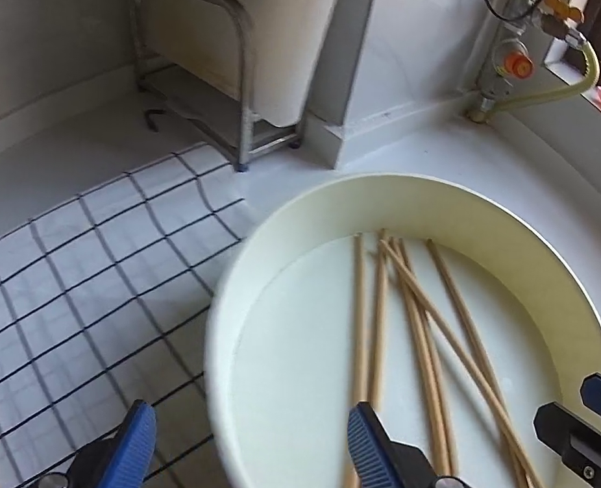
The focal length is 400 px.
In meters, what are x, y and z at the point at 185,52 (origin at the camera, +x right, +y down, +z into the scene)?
(-0.108, -0.198, 0.359)

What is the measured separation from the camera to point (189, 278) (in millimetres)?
294

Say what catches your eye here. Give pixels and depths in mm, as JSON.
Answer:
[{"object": "metal rack", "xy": [201, 67], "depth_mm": 352}, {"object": "checked cloth", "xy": [26, 294], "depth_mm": 258}, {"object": "cream round basin", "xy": [415, 184], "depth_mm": 293}]

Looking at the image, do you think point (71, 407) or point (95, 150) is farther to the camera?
point (95, 150)

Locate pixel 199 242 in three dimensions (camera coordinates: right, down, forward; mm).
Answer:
(-82, -2, 318)

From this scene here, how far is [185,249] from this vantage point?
12.23 inches

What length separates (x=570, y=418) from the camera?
123 mm

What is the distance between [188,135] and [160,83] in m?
0.10

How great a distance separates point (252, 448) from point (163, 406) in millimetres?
69

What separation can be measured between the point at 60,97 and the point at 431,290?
0.45 meters

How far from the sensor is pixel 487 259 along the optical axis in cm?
31.7

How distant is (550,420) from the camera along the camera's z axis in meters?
0.13

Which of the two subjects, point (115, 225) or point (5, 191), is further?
point (5, 191)

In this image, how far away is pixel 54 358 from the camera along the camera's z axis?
0.23 m

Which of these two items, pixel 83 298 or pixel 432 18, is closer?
pixel 83 298

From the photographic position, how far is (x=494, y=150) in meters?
0.51

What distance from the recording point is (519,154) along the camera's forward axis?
20.51 inches

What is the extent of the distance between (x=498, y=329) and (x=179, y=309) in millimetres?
249
